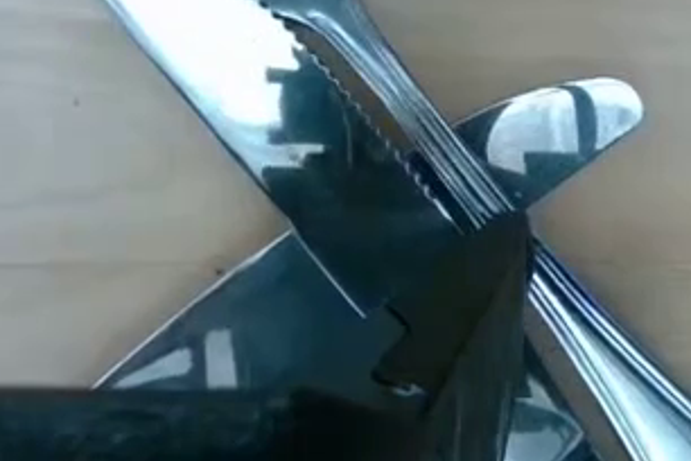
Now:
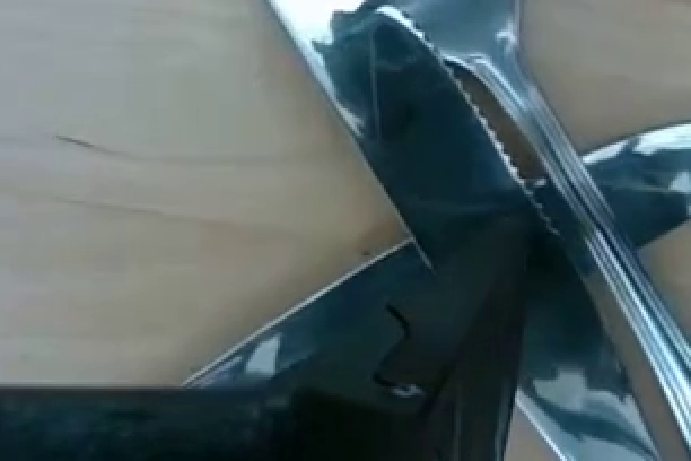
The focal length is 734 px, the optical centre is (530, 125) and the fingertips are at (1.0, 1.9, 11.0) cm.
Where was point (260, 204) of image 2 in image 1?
[101, 238]
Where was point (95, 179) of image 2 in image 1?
out of view
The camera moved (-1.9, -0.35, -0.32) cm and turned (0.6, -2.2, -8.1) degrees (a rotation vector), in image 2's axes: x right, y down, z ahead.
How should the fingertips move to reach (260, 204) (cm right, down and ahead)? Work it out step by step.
Same point in image 1: (101, 238)
Lens distortion: small
Corrected for the turn = (101, 238) rotated by (-0.6, 2.2, 8.1) degrees = (126, 185)
Parallax in x = 126 - 260 = -134 px
Pixels from centre = 126 - 530 = -404 px
Depth = (focal length * move right - pixels from centre * move ahead) / parallax = (734 * (-1.9) - (-404) * (-0.32)) / (-134) = (-1394.6 - 129.28) / (-134) = -1523.88 / (-134) = 11.4 cm
Right of the camera = (x - centre x) * depth / focal length = (260 - 530) * 11.4 / 734 = -4.2 cm
Down from the camera = (y - centre y) * depth / focal length = (204 - 125) * 11.4 / 734 = 1.2 cm
Offset = (right, down, depth) - fingertips = (-4.2, 1.2, 11.4) - (1.0, 1.9, 11.0) = (-5.2, -0.7, 0.4) cm
Would closing now pinch that exact spot? no
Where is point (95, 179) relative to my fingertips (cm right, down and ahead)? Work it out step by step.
Same point in image 1: out of view, so can't triangulate
Depth by eye ~ 10.7 cm
Right of the camera = (x - centre x) * depth / focal length = (95 - 530) * 10.7 / 734 = -6.3 cm
Down from the camera = (y - centre y) * depth / focal length = (179 - 125) * 10.7 / 734 = 0.8 cm
Offset = (right, down, depth) - fingertips = (-6.3, 0.8, 10.7) - (1.0, 1.9, 11.0) = (-7.3, -1.1, -0.3) cm
Would closing now pinch that exact spot? no
